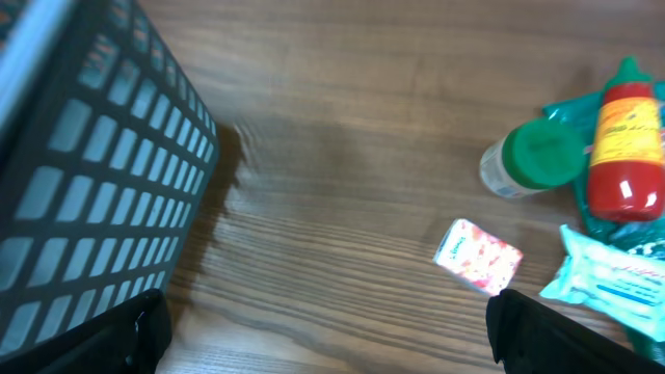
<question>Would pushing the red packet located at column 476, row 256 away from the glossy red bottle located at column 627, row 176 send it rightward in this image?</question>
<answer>No</answer>
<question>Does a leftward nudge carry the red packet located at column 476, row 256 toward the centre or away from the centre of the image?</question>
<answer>Toward the centre</answer>
